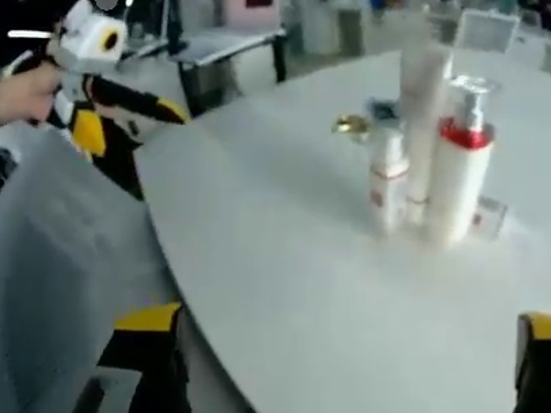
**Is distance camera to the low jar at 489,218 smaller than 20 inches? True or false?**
true

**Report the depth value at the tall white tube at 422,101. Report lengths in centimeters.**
about 19.9 centimeters

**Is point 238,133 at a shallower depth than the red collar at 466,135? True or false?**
false

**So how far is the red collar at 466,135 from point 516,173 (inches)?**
about 8.8 inches

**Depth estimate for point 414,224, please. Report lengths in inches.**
about 11.1 inches

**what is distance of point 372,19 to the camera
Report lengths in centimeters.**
about 241.7 centimeters

